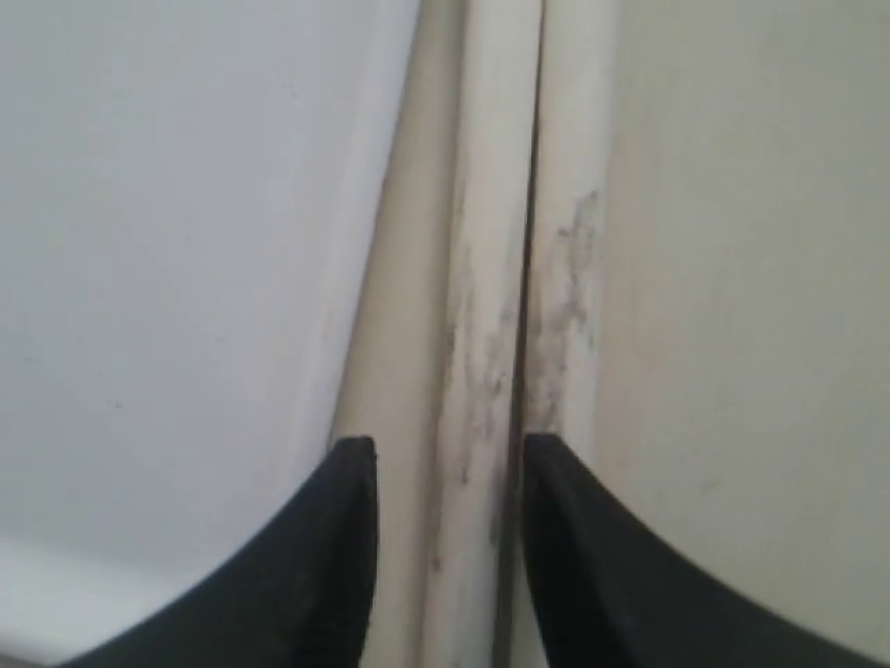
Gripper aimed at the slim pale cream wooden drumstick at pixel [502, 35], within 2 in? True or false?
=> False
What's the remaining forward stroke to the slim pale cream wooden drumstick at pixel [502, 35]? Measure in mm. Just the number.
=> 30
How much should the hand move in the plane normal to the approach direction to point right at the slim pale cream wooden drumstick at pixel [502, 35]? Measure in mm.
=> right by 9; up by 73
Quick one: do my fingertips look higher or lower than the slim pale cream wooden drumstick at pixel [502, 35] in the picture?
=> Lower
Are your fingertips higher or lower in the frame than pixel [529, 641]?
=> Higher
